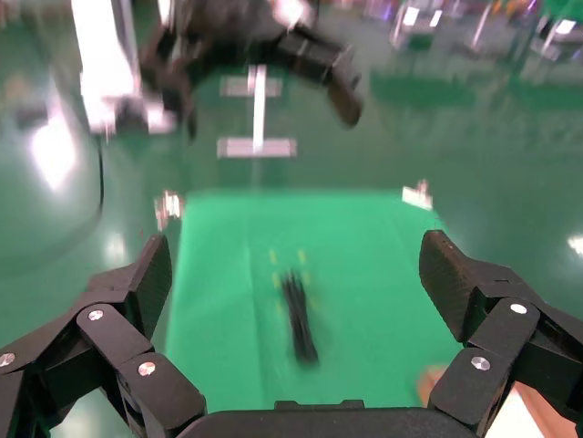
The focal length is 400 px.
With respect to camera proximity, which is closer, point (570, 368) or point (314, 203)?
point (570, 368)

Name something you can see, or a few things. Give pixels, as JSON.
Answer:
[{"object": "data cable", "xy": [301, 315]}]

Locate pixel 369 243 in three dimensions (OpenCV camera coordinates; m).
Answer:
(0.153, 0.048, 0.798)

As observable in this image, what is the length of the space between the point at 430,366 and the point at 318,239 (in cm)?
29.9

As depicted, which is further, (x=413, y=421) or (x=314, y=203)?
(x=314, y=203)

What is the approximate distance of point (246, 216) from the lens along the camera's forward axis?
2.651 feet

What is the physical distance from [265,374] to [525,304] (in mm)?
521

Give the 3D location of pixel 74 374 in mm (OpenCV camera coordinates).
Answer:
(-52, 37, 92)

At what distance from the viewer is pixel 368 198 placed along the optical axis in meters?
0.903

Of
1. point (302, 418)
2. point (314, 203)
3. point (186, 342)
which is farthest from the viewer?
point (314, 203)

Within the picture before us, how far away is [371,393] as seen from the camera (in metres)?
0.567

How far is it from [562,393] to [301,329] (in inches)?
22.05

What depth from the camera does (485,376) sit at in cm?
7.9

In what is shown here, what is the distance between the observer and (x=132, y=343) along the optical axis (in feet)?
0.288

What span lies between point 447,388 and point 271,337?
0.566 m

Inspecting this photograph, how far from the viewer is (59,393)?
0.091m

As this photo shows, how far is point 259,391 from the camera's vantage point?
554mm

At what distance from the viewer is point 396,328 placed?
2.161 feet
